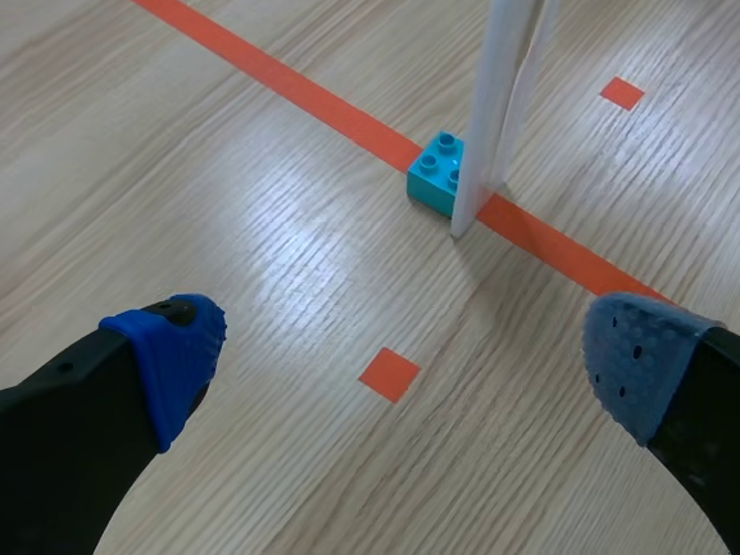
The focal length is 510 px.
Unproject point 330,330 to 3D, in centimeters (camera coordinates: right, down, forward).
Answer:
(-1.9, 2.5, 23.4)

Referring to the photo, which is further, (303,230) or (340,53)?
(340,53)

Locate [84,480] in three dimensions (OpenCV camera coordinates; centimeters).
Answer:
(-4.4, 3.1, 7.6)

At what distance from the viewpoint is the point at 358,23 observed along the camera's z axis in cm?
32.7

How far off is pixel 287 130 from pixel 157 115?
0.260ft

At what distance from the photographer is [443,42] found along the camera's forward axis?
318 mm

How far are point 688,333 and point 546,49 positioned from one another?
0.280 meters

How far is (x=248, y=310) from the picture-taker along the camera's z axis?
23.9 centimetres

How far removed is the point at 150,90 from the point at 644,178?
11.28 inches

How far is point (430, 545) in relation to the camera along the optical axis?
193 mm

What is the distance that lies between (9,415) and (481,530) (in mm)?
180

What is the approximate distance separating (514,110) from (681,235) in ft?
0.374

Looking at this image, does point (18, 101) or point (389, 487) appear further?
point (18, 101)

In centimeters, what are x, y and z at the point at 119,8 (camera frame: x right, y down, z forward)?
(-16.7, -18.0, 33.9)

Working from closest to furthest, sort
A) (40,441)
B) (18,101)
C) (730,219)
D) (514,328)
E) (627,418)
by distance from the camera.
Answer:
(40,441) < (627,418) < (514,328) < (730,219) < (18,101)

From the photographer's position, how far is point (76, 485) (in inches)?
2.91

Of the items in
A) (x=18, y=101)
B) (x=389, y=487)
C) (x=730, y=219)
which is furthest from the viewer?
(x=18, y=101)

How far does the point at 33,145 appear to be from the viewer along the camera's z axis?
0.288 m

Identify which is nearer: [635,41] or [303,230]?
[303,230]

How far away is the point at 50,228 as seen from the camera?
0.263 m

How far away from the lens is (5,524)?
0.062 metres

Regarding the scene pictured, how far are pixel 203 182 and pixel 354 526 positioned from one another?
7.44 inches

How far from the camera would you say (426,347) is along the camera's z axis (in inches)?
9.01
